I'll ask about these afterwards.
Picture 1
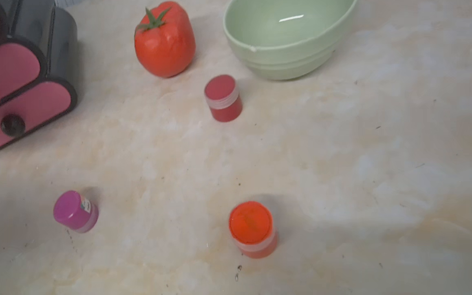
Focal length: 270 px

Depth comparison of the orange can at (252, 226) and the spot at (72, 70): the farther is the spot at (72, 70).
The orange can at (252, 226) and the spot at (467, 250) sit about 0.128 metres from each other.
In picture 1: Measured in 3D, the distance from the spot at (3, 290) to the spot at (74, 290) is 0.092 metres.
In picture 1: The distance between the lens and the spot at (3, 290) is 0.233 metres.
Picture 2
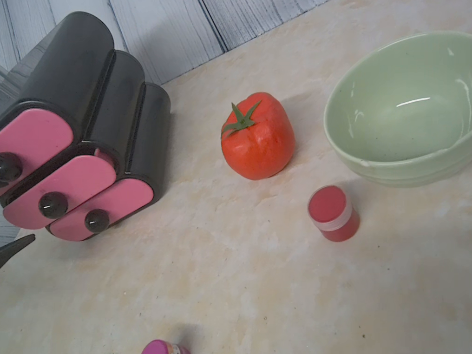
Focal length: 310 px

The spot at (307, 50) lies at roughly 0.412 metres from the camera.
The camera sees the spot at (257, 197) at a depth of 0.327 metres.
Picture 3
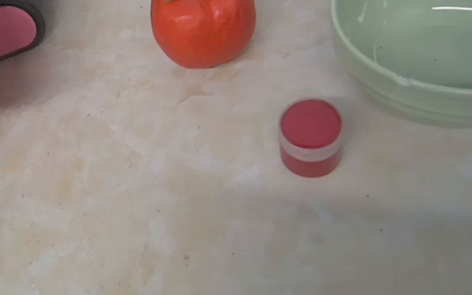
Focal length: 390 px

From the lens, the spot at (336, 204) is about 0.251 metres away.
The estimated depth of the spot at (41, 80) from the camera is 0.327 metres.
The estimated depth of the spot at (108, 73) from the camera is 0.319 metres.
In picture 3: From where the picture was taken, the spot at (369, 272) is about 0.234 metres away.
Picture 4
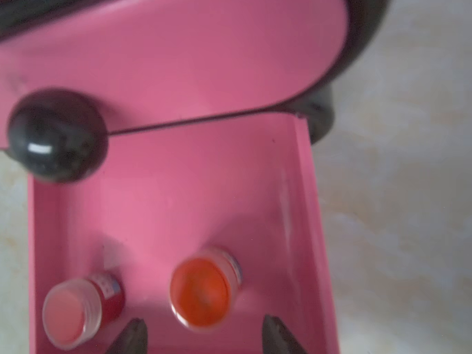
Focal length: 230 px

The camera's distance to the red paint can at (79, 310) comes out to 0.112 metres.
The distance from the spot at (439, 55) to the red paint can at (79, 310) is 0.239 metres.
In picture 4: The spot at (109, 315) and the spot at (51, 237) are 0.060 metres apart.
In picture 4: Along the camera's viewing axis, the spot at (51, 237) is 0.132 metres out.
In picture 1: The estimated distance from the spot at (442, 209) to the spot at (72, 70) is 0.416 metres.
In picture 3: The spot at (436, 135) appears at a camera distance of 0.265 metres.
